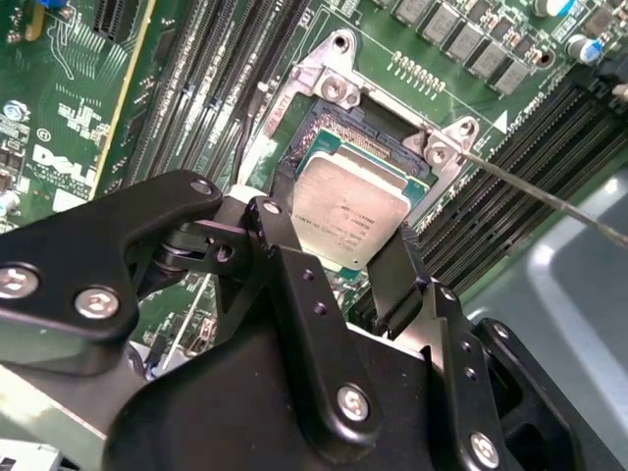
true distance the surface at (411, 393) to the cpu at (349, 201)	3.0 inches
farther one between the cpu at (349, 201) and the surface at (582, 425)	The cpu at (349, 201)
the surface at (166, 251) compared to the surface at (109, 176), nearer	The surface at (166, 251)
